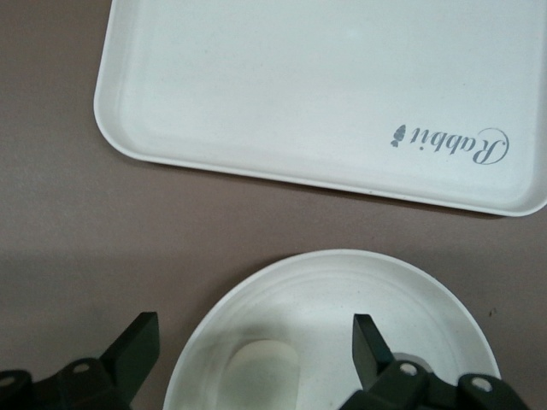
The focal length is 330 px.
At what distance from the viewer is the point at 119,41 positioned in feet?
0.662

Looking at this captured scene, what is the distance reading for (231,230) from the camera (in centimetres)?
20.8

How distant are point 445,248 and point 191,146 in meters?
0.180

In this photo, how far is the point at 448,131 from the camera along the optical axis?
0.226 meters

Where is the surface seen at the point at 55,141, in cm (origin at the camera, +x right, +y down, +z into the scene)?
(-13.4, -4.1, 20.0)

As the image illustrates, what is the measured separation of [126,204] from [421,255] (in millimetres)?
193

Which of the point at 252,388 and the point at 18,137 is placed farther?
the point at 18,137

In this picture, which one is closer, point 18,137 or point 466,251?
point 18,137

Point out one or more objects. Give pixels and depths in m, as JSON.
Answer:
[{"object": "bun", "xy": [261, 375], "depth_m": 0.178}]

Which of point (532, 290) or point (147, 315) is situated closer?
point (147, 315)

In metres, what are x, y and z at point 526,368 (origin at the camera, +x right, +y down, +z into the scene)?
(0.169, 0.108, 0.223)

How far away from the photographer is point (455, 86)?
22.8 cm

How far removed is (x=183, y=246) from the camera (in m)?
0.204

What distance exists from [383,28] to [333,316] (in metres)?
0.194

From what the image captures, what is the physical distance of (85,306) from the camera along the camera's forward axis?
0.196 meters

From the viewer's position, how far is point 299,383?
200 millimetres

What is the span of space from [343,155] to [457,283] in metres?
0.116

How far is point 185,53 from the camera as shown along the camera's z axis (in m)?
0.209
